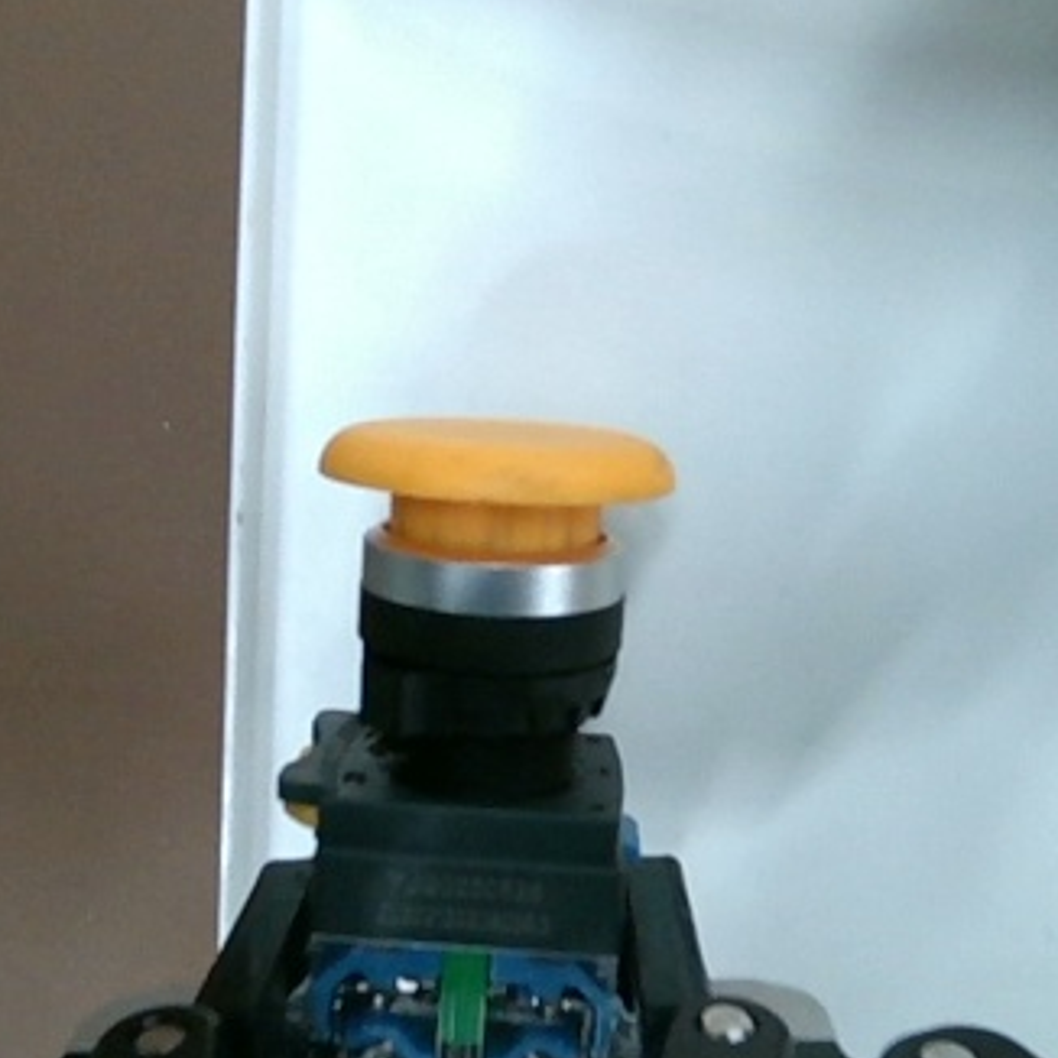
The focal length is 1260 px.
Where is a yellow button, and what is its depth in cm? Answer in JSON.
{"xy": [498, 491], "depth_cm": 14.1}
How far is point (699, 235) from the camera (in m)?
0.245
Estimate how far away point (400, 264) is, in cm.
25.4
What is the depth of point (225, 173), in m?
0.379
